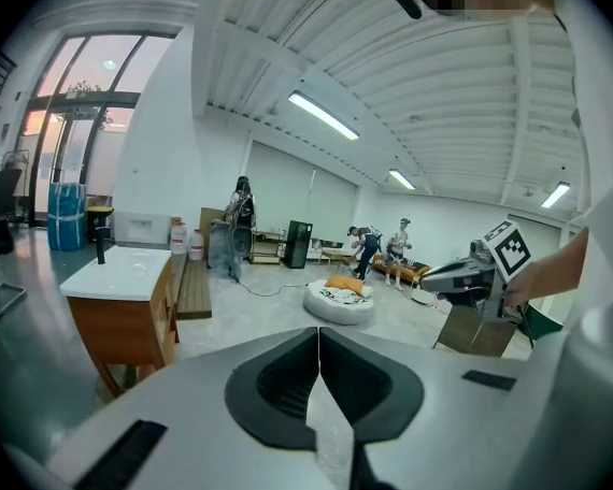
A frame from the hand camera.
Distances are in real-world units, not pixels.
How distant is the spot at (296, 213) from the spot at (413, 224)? 3.64m.
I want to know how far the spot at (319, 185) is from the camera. 4.20m.
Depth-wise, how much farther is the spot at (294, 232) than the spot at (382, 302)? 0.93m.
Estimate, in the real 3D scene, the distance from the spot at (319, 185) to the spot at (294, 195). 0.84m.
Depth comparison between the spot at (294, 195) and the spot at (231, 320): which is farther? The spot at (294, 195).
